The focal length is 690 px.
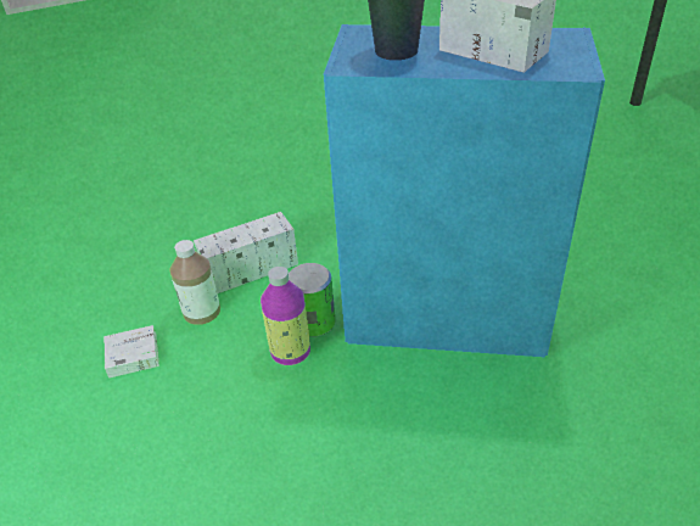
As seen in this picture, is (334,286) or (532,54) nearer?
(532,54)

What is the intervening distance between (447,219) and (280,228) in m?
0.403

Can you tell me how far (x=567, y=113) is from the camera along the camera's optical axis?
836 millimetres

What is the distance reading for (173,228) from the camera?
143.3 cm

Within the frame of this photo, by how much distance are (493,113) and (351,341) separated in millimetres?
477

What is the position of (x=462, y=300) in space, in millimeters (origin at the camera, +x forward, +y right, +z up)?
(1064, 173, -57)

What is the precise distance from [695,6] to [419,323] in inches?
67.05

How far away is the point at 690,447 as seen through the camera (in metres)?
0.981

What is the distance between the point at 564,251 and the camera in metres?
0.974

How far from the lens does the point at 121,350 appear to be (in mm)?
1149

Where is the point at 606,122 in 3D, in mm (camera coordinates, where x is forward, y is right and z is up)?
(1666, 623, 341)

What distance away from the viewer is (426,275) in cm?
104.1

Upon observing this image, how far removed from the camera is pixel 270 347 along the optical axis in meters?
1.130

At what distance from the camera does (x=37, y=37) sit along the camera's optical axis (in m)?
2.222

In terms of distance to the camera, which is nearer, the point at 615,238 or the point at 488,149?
the point at 488,149

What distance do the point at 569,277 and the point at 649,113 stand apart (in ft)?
2.189
